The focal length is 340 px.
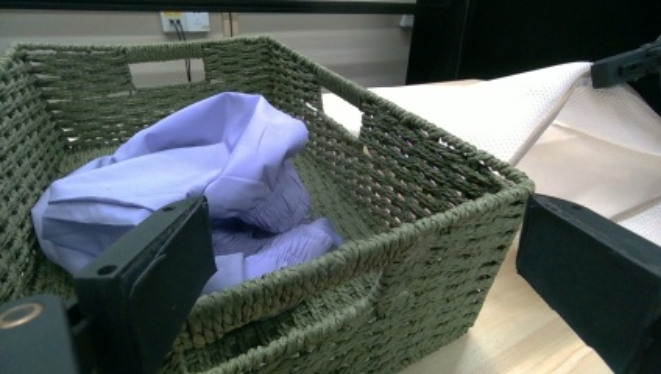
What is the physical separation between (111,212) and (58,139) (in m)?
0.275

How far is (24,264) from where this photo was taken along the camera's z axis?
215mm

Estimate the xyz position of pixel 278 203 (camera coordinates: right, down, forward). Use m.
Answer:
(-0.034, 0.010, 0.220)

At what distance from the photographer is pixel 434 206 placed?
0.224 m

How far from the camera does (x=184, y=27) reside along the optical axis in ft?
4.070

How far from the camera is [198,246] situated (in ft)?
0.275

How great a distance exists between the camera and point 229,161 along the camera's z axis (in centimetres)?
20.7

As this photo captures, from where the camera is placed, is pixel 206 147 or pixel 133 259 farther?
pixel 206 147

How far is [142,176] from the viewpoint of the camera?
0.681 feet

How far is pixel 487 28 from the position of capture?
133.8 cm

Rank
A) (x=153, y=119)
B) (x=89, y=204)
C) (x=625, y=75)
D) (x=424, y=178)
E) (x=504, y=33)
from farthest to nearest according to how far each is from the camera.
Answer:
1. (x=504, y=33)
2. (x=153, y=119)
3. (x=625, y=75)
4. (x=424, y=178)
5. (x=89, y=204)

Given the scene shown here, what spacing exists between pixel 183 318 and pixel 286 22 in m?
1.514

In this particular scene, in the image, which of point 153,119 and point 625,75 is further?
point 153,119

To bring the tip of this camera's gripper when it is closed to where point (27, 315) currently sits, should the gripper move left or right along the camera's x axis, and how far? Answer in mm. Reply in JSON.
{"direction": "left", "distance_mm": 55}

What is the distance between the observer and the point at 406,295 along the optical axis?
0.534 ft

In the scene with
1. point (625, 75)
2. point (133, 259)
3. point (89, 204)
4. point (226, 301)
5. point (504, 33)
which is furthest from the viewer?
point (504, 33)

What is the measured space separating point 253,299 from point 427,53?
164.1cm

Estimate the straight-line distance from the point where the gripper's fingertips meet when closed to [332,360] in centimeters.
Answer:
8.9

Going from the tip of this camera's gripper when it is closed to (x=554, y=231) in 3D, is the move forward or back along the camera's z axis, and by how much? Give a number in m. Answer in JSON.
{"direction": "back", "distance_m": 0.032}

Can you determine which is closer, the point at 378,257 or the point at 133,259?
the point at 133,259

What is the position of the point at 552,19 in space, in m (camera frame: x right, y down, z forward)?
(0.755, -0.572, 1.142)

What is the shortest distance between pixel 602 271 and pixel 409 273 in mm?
87

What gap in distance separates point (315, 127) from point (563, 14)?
3.930ft

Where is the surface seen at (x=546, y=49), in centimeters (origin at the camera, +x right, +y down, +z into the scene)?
(75.9, -48.7, 118.1)

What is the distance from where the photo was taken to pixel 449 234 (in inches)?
5.68

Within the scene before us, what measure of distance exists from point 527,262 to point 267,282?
7.6cm

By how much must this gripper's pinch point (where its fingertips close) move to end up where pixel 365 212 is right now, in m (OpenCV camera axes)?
(0.022, 0.016, 0.198)
